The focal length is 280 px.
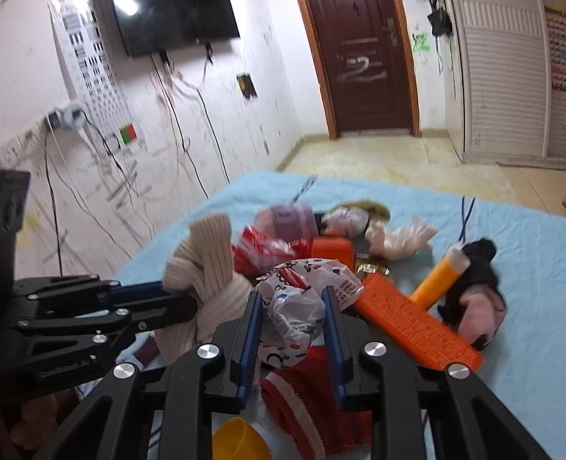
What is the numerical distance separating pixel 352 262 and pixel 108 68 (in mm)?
1151

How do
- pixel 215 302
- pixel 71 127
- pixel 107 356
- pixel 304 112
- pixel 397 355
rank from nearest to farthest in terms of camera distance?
pixel 397 355 < pixel 107 356 < pixel 215 302 < pixel 71 127 < pixel 304 112

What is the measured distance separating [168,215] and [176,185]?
0.15m

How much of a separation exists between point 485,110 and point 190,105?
193.3cm

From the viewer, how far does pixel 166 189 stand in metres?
1.19

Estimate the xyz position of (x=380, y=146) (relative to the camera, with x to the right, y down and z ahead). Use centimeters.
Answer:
(86.9, -74.7, 230.7)

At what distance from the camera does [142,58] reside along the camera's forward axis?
0.94 meters

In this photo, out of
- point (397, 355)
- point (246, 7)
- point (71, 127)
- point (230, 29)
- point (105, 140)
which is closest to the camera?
point (397, 355)

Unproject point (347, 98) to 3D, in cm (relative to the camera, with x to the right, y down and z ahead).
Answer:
(61.0, -125.5, 238.7)

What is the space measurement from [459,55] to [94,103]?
2067 millimetres

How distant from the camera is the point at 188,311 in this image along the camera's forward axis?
0.16m

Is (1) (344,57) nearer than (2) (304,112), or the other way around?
(1) (344,57)

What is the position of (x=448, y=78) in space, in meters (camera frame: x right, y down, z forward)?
(1.312, -1.209, 1.683)

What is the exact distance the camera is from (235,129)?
167.7 cm

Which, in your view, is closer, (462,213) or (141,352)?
(141,352)

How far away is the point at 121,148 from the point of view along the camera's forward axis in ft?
3.10

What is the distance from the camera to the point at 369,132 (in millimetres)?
2521

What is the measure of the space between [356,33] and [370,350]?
2.67 meters

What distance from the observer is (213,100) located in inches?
56.87

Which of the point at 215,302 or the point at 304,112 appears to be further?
the point at 304,112

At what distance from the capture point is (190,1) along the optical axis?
1041 mm

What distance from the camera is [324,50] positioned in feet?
7.09

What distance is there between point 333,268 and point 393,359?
6.2 cm
